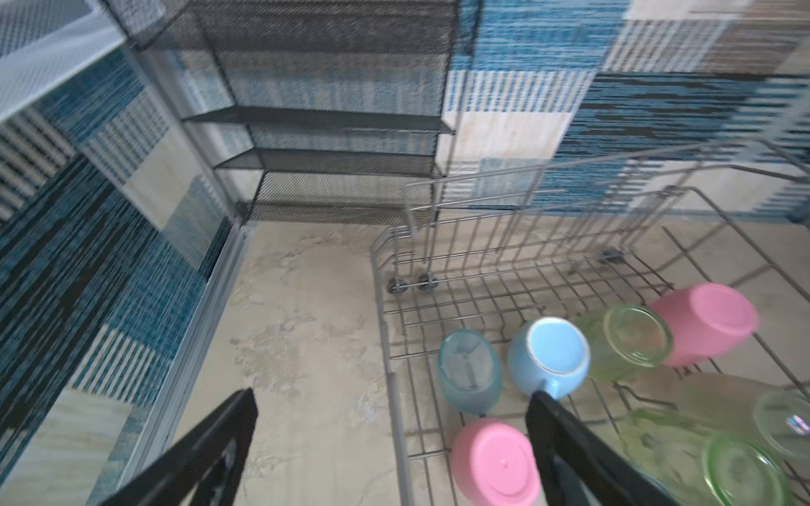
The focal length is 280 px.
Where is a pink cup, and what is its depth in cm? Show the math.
Pixel: (710, 317)
Endpoints: (695, 285), (715, 355)
Size in the image = √((715 - 695)² + (355 - 285)²) = 73 px
Physical size ≈ 7.9 cm
Distance from the camera = focal length · physical size / size in the image = 280 · 7.9 / 73 = 30.3 cm
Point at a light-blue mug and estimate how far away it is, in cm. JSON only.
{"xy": [549, 352], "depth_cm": 29.3}
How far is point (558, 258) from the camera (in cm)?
52.4
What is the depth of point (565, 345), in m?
0.293
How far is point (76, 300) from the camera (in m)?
0.330
